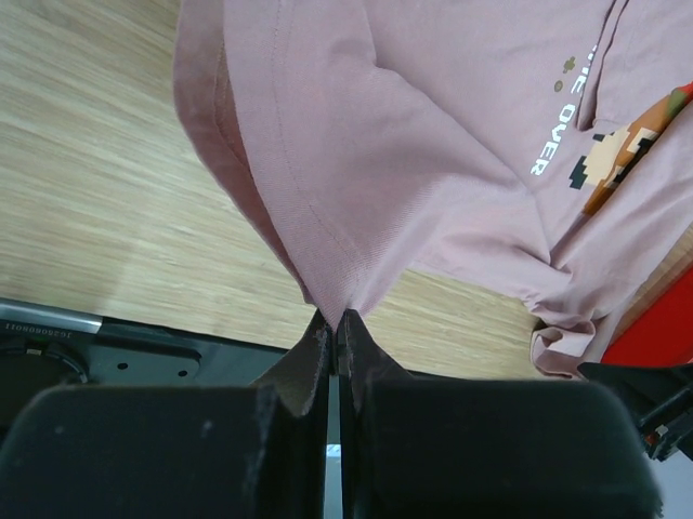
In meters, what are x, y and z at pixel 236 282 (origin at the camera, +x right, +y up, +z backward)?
(-0.075, -0.014, -0.287)

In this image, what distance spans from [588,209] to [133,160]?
0.361m

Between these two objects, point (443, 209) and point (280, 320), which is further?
point (280, 320)

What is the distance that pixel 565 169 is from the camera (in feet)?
1.115

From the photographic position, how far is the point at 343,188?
25.8 centimetres

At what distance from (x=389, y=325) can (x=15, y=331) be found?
0.863 feet

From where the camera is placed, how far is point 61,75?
0.188 meters

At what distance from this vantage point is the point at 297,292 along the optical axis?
31.2cm

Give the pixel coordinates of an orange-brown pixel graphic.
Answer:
[619,146]

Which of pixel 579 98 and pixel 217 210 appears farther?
pixel 579 98

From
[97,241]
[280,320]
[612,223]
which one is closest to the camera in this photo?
[97,241]

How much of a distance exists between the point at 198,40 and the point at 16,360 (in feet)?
0.655

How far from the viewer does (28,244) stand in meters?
0.223

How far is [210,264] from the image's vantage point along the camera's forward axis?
27.1cm

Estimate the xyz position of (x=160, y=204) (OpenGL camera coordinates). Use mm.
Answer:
(-105, 32, -238)

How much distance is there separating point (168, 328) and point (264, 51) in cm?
18.9

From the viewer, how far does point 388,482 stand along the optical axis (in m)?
0.031

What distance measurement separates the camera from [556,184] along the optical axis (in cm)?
34.5
